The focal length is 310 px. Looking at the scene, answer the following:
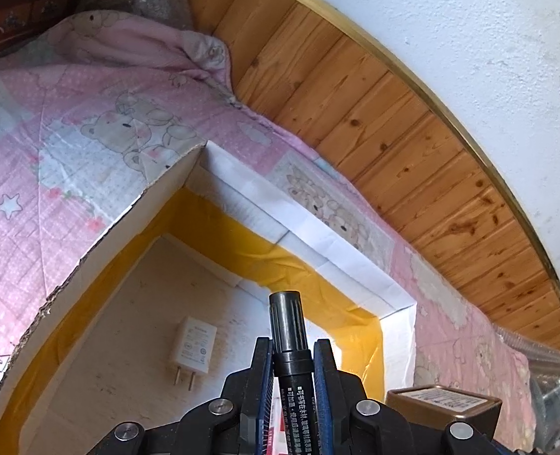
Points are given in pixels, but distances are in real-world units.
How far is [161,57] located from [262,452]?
1.686 feet

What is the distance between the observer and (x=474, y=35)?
13.34 inches

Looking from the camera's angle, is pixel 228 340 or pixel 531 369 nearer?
pixel 228 340

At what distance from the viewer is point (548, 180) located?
0.418 m

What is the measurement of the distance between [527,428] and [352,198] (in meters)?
0.809

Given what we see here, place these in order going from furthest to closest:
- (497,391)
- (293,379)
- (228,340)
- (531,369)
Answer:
(531,369) > (497,391) > (228,340) > (293,379)

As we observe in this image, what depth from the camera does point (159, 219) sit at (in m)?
0.231

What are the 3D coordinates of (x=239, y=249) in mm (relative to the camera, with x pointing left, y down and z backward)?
(34, 18, -262)

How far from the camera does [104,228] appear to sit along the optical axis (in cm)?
25.4

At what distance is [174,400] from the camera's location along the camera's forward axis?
0.202 meters

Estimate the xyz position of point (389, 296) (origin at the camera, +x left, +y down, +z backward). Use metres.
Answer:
(-0.095, 0.058, -0.252)

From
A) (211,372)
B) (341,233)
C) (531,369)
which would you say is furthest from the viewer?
(531,369)

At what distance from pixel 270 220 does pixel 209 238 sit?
0.063 meters

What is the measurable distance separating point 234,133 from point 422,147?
31.1cm

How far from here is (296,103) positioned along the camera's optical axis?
1.643ft

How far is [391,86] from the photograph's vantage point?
1.427 feet

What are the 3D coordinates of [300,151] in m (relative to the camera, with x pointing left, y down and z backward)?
(-0.035, -0.134, -0.530)

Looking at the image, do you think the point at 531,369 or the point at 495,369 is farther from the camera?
the point at 531,369

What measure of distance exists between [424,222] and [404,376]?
1.377ft

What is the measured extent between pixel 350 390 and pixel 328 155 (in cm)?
49.7

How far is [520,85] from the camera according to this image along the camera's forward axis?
351mm

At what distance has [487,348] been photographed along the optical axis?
22.38 inches

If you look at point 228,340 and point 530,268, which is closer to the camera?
point 228,340
